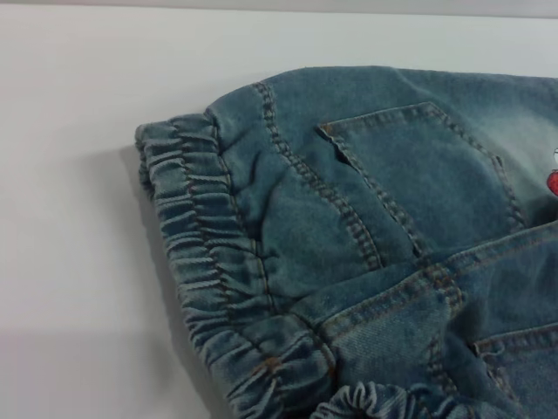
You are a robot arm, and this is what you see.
(1) delta depth the spot at pixel (420, 287) vs the spot at pixel (215, 358)? I need it in cm.
Solution: That's about 4.6 centimeters.
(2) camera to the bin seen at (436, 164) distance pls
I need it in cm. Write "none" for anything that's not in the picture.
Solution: none
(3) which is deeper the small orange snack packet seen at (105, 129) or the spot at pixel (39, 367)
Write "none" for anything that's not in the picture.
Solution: none
(4) How far is the waist seen at (200, 228) located from the spot at pixel (214, 209)? I need it in cm. Write "none" for anything that's not in the picture.
Solution: Roughly 1.7 centimeters in a straight line.
